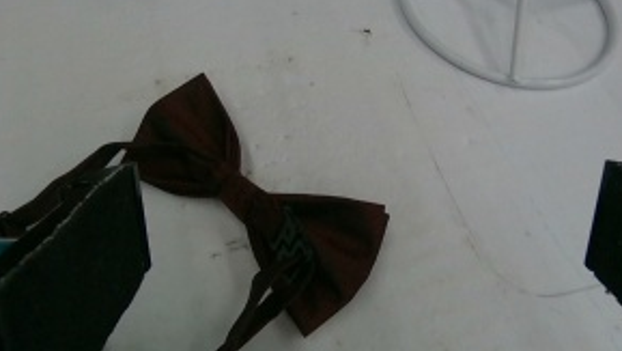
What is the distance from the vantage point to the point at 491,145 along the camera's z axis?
23.3 cm

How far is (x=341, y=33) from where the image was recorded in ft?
0.87

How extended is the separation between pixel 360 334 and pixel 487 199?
88 millimetres

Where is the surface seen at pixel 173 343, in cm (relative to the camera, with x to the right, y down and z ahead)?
(-5.2, 6.3, 17.8)

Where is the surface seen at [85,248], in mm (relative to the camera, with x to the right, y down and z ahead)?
(-34, 11, 72)

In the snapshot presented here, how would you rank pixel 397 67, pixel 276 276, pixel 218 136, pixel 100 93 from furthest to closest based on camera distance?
pixel 397 67 → pixel 100 93 → pixel 218 136 → pixel 276 276

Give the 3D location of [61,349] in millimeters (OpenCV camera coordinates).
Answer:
(-35, 24, 67)

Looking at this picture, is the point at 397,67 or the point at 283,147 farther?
the point at 397,67

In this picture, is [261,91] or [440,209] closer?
[440,209]

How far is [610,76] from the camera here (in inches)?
10.33

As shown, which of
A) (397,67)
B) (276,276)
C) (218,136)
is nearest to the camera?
(276,276)

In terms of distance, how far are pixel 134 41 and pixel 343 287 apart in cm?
17.5

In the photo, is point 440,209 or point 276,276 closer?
point 276,276

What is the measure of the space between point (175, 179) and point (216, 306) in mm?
58

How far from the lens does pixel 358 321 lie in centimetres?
18.6

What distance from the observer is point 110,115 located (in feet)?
0.75

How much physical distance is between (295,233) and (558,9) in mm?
236

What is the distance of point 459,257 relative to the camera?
7.94 inches

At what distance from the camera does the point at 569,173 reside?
0.23m

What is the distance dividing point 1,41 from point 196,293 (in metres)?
0.18

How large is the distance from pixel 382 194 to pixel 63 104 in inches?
6.35

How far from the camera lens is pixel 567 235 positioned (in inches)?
8.27

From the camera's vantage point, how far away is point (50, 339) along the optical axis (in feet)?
0.21
